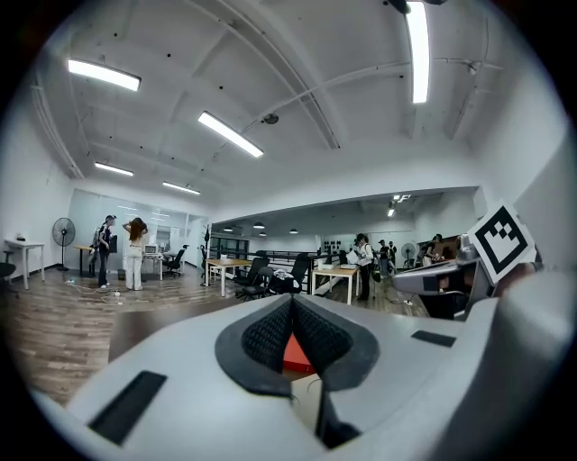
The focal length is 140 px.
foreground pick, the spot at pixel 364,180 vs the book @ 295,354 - The book @ 295,354
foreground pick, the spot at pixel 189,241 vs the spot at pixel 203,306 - The spot at pixel 203,306
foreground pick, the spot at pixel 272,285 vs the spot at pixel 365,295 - The spot at pixel 272,285
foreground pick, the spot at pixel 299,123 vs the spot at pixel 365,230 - The spot at pixel 299,123
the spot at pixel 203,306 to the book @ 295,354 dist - 2 feet
